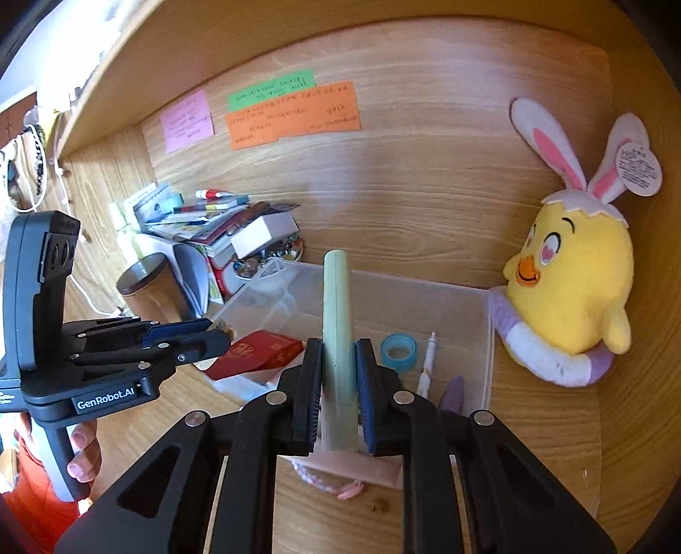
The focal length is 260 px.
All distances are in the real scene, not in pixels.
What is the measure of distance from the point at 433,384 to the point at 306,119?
33.8cm

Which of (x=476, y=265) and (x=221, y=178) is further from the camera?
(x=221, y=178)

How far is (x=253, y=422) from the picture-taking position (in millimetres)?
65

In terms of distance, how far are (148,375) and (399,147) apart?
31.1 cm

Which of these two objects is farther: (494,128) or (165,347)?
(494,128)

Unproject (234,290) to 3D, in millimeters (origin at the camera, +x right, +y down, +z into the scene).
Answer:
(-161, 12, 398)

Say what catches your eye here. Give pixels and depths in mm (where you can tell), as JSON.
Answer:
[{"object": "red booklet", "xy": [259, 351], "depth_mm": 236}, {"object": "pale green glue stick", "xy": [336, 323], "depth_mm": 122}, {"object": "yellow chick plush", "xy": [570, 293]}]

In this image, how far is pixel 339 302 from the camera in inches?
5.22

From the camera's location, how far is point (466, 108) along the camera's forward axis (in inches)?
8.21

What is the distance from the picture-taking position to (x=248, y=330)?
0.954 ft

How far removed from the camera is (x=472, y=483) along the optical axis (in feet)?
0.154

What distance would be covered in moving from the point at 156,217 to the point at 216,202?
0.153m

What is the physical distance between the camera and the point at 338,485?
6.38 inches

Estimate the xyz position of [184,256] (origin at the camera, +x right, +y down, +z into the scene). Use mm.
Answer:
(-213, -37, 328)

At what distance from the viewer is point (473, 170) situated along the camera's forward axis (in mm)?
249

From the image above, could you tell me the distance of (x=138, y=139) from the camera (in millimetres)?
377

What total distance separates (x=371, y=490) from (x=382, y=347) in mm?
142

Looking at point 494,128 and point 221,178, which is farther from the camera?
point 221,178
